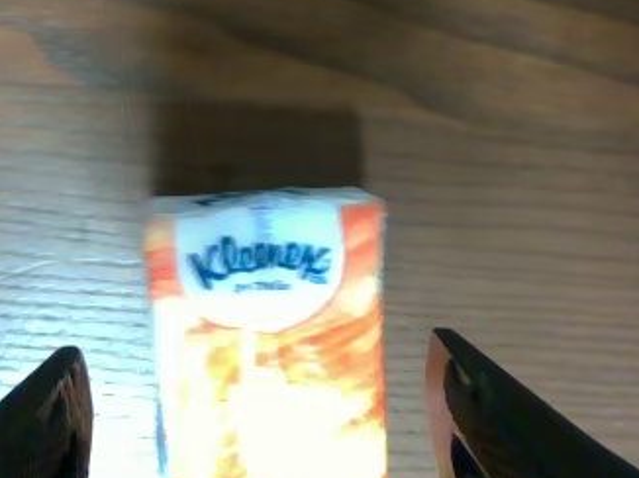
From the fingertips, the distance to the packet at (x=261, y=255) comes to 3.3cm.
